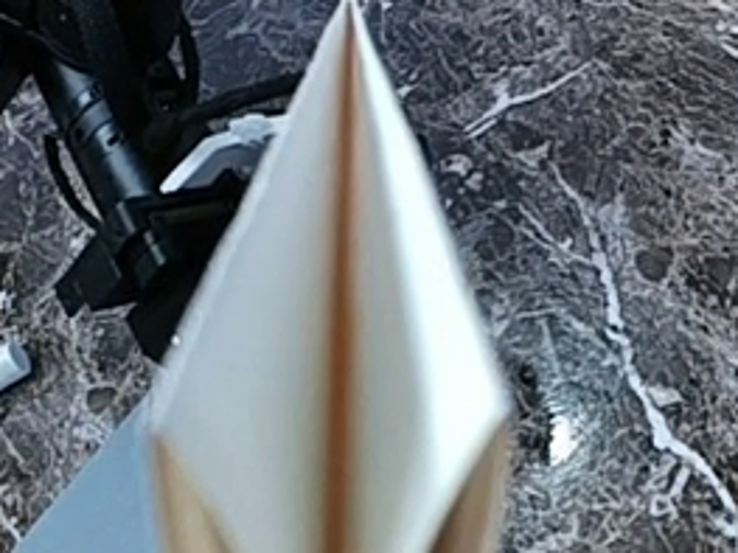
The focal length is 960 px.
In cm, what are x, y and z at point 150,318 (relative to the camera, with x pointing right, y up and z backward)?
(-8.4, -1.6, -36.2)

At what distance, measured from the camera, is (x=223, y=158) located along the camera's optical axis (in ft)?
1.10

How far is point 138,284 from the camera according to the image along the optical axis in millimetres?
339

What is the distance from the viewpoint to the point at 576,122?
16.98 inches

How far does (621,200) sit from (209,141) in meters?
0.17

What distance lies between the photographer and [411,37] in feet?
1.68

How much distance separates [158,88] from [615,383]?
20.9 cm

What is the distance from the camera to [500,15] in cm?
49.6

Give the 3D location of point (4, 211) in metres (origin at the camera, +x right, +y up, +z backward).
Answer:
(-0.224, 0.039, -0.563)

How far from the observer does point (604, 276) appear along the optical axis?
37.7 cm

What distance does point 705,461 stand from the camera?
318 millimetres

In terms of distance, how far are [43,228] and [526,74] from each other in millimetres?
286

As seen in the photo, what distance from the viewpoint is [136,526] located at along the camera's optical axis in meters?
0.39

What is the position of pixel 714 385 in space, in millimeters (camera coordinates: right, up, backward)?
(125, -40, -333)

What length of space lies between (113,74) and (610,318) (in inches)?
8.31

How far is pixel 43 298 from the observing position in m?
0.50
